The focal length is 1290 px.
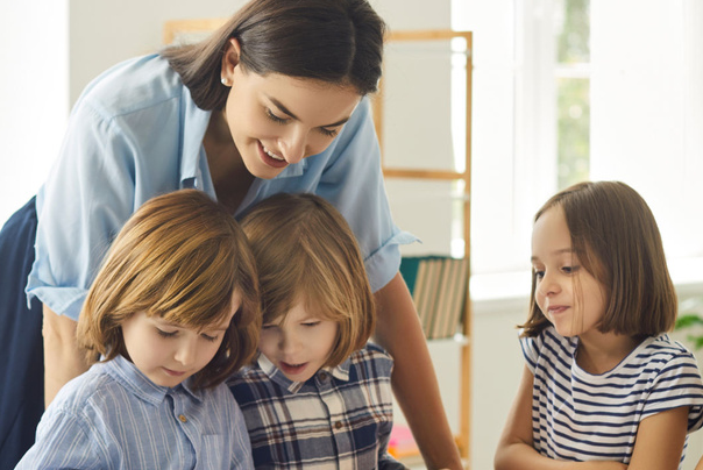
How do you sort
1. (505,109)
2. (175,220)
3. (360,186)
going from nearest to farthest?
1. (175,220)
2. (360,186)
3. (505,109)

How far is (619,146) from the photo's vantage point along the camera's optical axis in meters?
5.15

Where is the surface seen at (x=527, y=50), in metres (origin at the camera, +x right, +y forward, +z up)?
(0.66, 4.81, 0.69)

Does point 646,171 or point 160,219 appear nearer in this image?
point 160,219

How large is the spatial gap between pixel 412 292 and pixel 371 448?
1.71 metres

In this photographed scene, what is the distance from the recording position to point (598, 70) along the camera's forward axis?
5.08 metres

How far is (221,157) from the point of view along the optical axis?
1783 millimetres

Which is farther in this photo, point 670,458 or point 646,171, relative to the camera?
point 646,171

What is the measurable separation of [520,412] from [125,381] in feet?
1.99

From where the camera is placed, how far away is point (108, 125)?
5.47 ft

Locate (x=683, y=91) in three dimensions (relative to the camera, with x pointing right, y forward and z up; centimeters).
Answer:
(136, 523, 59)

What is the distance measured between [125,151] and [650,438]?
30.6 inches

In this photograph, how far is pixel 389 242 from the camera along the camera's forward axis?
6.18ft

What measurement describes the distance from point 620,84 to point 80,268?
3808mm

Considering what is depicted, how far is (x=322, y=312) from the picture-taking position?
5.34ft

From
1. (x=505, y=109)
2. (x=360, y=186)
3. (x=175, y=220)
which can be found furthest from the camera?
(x=505, y=109)

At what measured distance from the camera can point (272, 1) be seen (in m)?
1.62

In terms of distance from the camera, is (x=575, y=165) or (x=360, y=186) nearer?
(x=360, y=186)

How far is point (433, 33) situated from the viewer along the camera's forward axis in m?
3.50

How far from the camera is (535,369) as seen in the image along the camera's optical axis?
185 centimetres

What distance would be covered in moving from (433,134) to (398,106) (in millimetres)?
156

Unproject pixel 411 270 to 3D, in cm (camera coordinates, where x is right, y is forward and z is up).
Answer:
(16, 345, -10)

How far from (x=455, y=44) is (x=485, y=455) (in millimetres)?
1361
